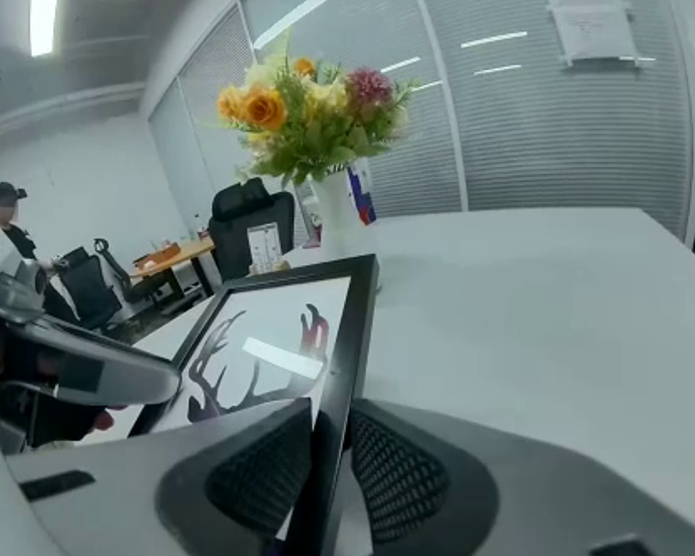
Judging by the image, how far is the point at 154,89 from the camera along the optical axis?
211.3cm

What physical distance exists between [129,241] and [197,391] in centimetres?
375.6

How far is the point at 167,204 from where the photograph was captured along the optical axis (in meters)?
2.928

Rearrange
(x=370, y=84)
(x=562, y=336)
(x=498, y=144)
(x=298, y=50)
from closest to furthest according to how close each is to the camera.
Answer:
1. (x=562, y=336)
2. (x=370, y=84)
3. (x=498, y=144)
4. (x=298, y=50)

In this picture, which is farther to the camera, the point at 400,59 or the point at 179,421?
the point at 400,59

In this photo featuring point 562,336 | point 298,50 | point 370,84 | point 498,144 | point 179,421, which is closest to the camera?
point 179,421

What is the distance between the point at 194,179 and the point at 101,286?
160.5 centimetres

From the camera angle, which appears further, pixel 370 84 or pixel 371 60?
pixel 371 60

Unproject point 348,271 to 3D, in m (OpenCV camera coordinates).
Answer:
(0.001, -0.005, 0.167)

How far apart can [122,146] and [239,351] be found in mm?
4113

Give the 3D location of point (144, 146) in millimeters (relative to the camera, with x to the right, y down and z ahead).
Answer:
(-2749, -1831, 2611)

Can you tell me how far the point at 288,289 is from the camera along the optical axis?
0.177 metres

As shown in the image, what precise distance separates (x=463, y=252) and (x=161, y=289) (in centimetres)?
345.7

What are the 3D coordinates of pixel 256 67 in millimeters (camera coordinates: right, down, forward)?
(-95, -228, 215)

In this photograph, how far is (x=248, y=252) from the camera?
4.165ft

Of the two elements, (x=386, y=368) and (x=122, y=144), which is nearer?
(x=386, y=368)

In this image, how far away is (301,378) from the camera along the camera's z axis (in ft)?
0.423

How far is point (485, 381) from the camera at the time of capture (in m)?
0.209

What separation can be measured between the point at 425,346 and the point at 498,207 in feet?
3.561

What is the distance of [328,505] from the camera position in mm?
86

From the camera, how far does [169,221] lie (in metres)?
2.969

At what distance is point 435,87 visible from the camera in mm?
962

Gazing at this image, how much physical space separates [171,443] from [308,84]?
327mm
